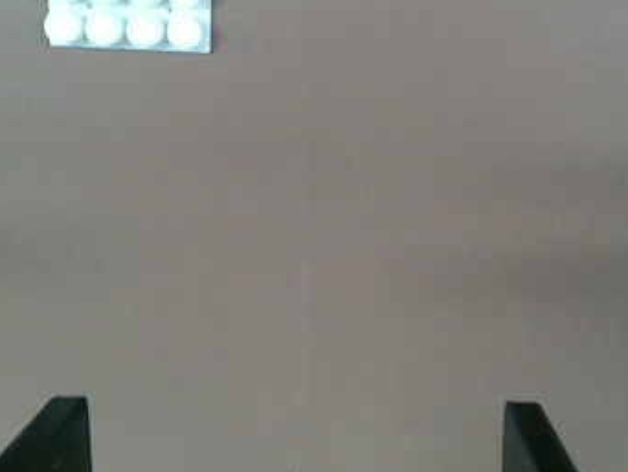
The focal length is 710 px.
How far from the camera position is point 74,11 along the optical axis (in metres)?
0.556

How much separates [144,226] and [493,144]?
0.299 m

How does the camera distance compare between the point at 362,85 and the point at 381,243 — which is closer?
the point at 362,85

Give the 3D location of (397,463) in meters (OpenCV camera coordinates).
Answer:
(0.076, 0.204, 0.663)

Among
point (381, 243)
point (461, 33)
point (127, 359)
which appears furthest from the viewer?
point (127, 359)

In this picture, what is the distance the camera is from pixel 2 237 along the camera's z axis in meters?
0.619

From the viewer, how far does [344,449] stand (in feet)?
2.169

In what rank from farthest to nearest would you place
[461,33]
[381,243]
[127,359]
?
[127,359], [381,243], [461,33]

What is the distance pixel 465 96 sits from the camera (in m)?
0.560

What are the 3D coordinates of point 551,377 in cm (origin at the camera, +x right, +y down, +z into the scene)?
(20.9, 12.3, 62.9)

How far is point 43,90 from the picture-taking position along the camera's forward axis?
0.578m

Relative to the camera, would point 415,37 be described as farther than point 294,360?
No

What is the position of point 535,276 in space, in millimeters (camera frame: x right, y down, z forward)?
(188, 34, 602)

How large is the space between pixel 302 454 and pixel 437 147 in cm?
30.4

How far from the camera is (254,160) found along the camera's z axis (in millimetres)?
586

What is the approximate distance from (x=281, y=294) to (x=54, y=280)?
19.6cm

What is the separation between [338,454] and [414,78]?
1.127 ft

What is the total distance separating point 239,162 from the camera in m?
0.587

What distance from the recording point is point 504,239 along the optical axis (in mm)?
594

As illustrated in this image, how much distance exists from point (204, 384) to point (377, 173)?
0.799 ft

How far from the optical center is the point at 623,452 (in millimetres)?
647

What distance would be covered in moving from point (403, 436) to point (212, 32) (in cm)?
38.9

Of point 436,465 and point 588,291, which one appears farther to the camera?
point 436,465
